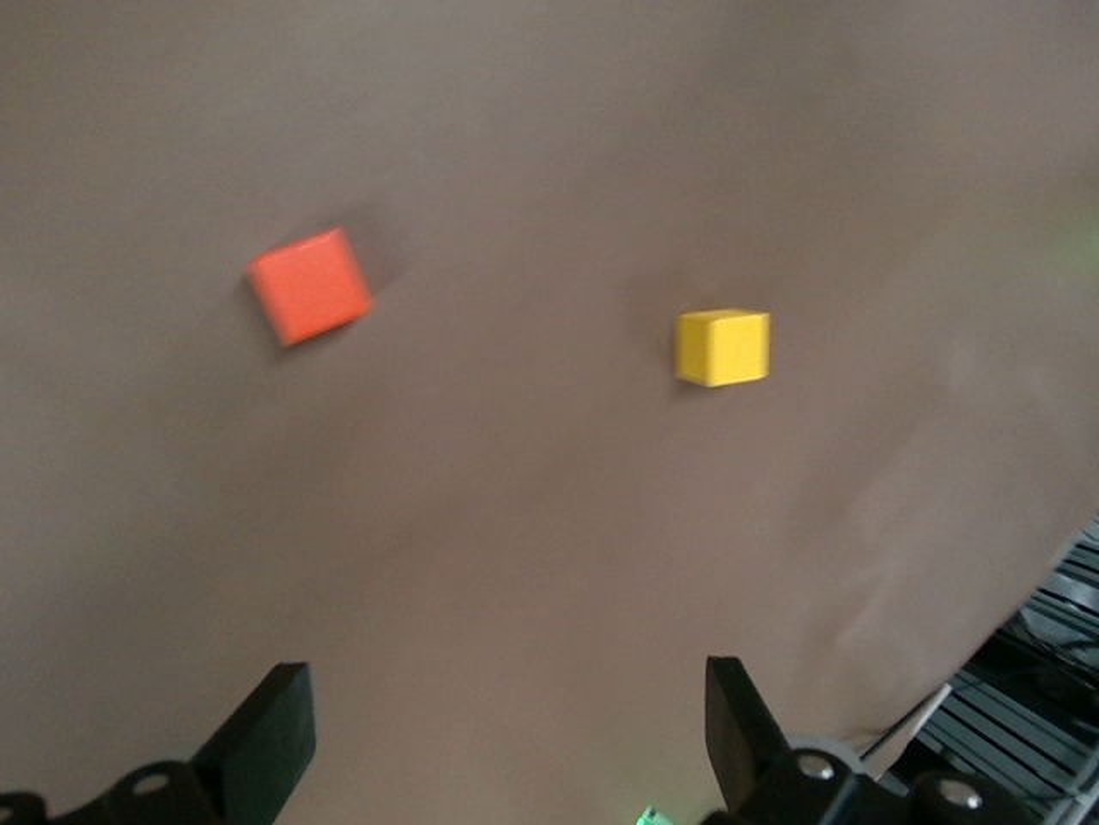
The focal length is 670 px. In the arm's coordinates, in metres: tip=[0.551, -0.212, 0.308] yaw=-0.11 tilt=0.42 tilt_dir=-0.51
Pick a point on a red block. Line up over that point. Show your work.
Red block: pixel (306, 282)
Going straight down, the gripper lands at: (359, 408)
Offset right in the picture ≈ -0.028 m
Offset up in the picture ≈ 0.085 m
Picture right, in the arm's axes = (cos(yaw), sin(yaw)) = (cos(-0.11), sin(-0.11)) = (0.994, -0.110)
Picture up, in the arm's axes = (-sin(yaw), cos(yaw)) = (0.110, 0.994)
Move = offset right × picture right + offset up × picture up = -0.028 × (0.994, -0.110) + 0.085 × (0.110, 0.994) = (-0.018, 0.088) m
Target = tip + move = (0.551, -0.212) + (-0.018, 0.088) = (0.533, -0.124) m
Distance to move = √((-0.018)² + 0.088²) = 0.090 m
Already lined up (within 0.02 m)? 0.090 ≥ 0.02, so no
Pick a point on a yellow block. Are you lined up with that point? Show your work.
Yellow block: pixel (723, 344)
Going straight down, the gripper lands at: (359, 408)
Offset right in the picture ≈ 0.260 m
Offset up in the picture ≈ 0.031 m
Picture right, in the arm's axes = (cos(yaw), sin(yaw)) = (cos(-0.11), sin(-0.11)) = (0.994, -0.110)
Picture up, in the arm's axes = (-sin(yaw), cos(yaw)) = (0.110, 0.994)
Move = offset right × picture right + offset up × picture up = 0.260 × (0.994, -0.110) + 0.031 × (0.110, 0.994) = (0.262, 0.002) m
Target = tip + move = (0.551, -0.212) + (0.262, 0.002) = (0.813, -0.210) m
Distance to move = √(0.262² + 0.002²) = 0.262 m
Lined up (within 0.02 m)? 0.262 ≥ 0.02, so no
